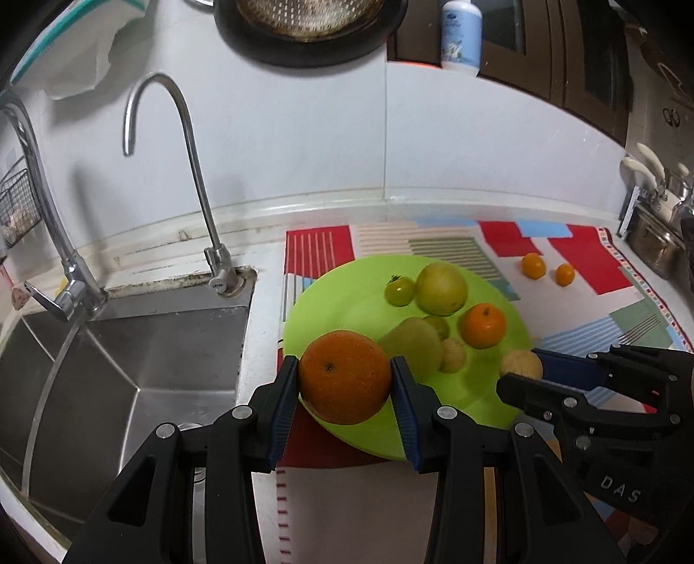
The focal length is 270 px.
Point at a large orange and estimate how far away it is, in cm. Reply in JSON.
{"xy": [343, 368], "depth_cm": 10.0}
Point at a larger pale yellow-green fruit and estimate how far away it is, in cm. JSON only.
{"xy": [442, 286], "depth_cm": 22.3}
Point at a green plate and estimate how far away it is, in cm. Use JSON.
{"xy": [345, 298], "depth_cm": 26.1}
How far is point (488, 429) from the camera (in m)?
0.072
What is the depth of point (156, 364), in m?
0.352
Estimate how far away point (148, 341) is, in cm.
31.3
